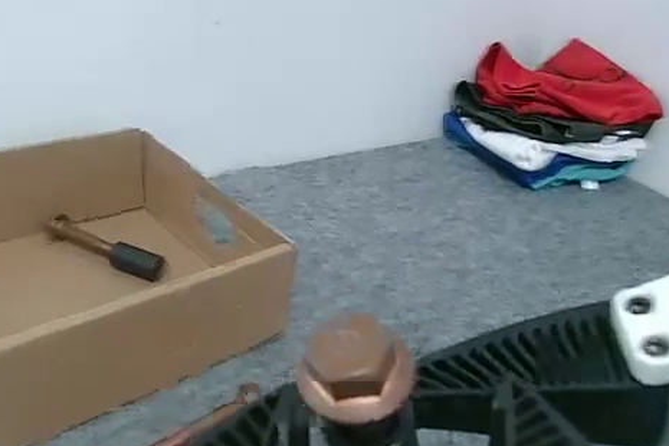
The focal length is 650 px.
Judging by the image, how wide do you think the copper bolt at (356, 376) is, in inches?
0.8 inches
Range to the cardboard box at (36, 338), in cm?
29.0 centimeters
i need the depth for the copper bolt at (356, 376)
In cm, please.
11.5 centimeters
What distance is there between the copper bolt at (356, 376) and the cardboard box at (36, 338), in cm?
22.4 centimeters
